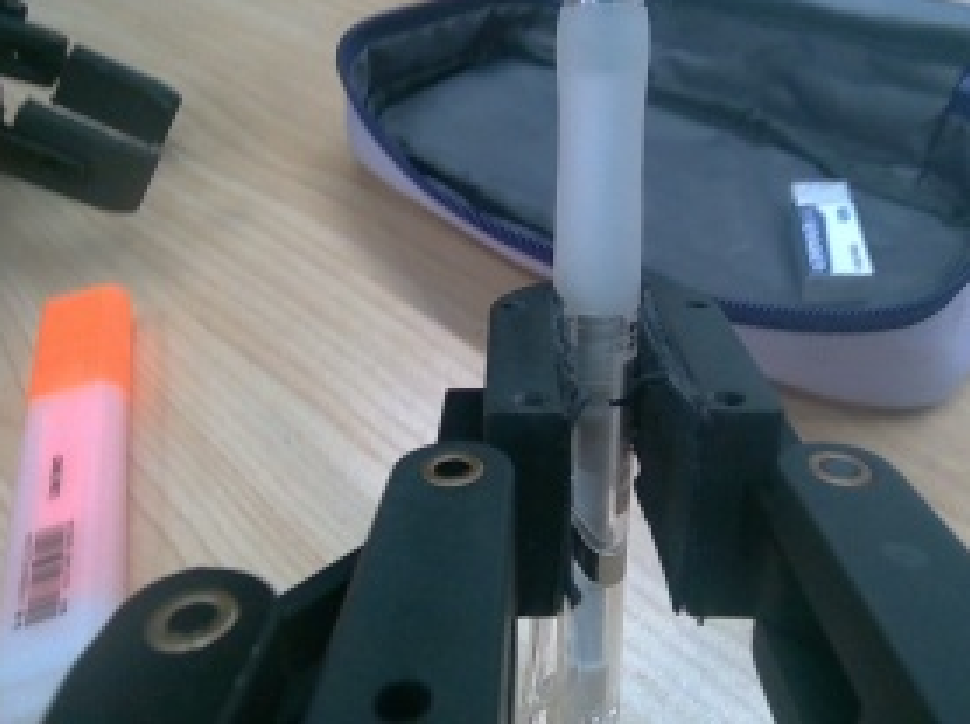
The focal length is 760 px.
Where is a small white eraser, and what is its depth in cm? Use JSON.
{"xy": [831, 229], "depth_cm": 21.9}
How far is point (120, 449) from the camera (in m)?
0.197
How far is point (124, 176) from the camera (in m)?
0.241
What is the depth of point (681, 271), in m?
0.226
